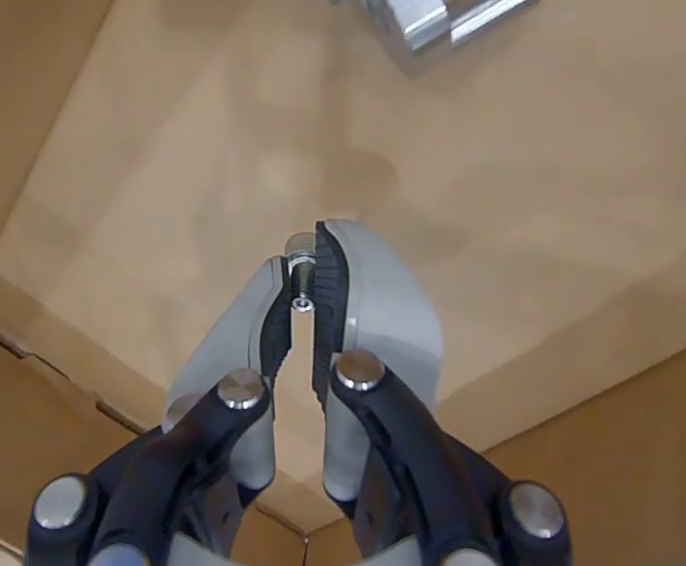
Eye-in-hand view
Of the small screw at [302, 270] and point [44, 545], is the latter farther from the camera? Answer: No
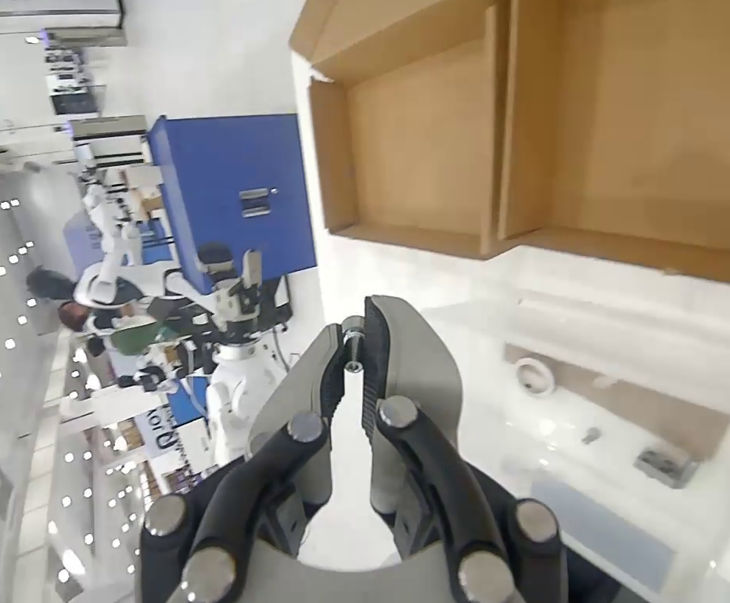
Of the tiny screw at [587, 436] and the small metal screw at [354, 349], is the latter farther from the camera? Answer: No
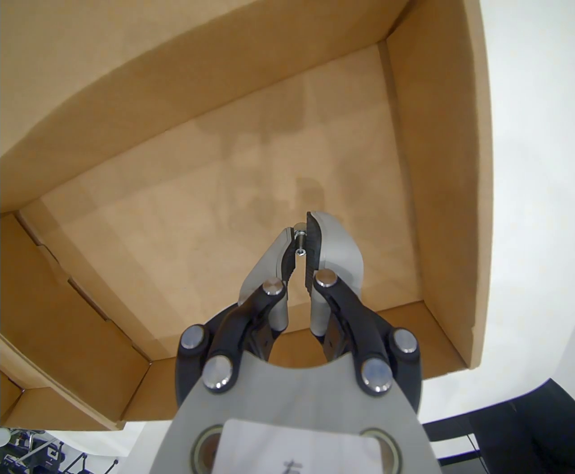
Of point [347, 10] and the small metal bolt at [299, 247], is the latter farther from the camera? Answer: Yes
